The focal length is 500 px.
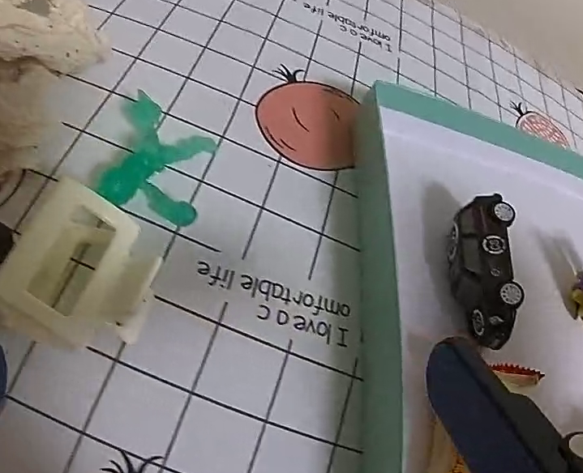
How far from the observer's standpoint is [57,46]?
0.586ft

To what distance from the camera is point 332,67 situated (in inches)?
11.42

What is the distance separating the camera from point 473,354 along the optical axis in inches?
4.20

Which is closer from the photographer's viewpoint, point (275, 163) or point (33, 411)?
point (33, 411)

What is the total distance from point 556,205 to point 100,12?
311mm

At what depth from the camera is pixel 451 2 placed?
421 mm

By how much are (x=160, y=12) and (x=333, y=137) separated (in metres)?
0.125

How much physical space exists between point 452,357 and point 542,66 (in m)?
0.410

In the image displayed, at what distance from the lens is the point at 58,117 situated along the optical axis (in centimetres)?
20.4

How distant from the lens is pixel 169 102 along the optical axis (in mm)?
231

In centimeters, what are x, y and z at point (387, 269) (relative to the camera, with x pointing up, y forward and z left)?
(-1.3, 19.7, -3.8)

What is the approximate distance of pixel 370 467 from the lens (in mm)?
171

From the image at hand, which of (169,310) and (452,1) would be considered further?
(452,1)

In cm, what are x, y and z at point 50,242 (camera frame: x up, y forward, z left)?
(-0.3, 14.6, 7.6)

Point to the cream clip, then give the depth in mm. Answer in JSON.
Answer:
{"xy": [75, 270], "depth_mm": 154}

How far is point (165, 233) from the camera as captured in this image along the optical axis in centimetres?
19.6

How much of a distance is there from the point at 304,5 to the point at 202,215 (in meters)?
0.192
